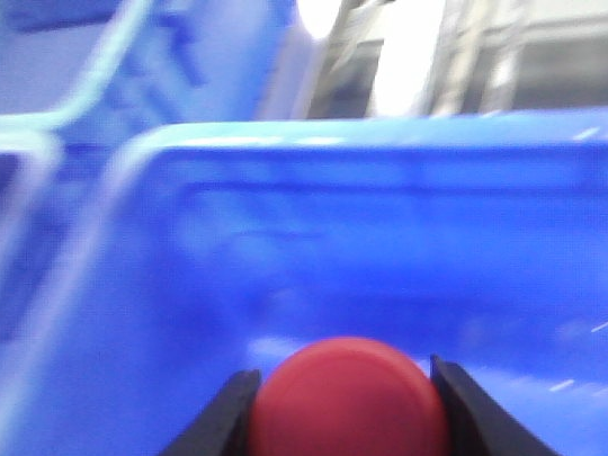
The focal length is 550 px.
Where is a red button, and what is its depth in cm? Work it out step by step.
Position in the image: (350, 432)
Edges: (249, 439), (448, 439)
Size in pixels = 448 - 249 = 199 px
Real size ~ 3.5 cm
Distance from the camera = focal length * real size / size in pixels = 550 * 3.5 / 199 = 9.7 cm
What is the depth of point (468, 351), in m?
0.326
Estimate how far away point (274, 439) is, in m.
0.096
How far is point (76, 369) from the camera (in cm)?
23.5
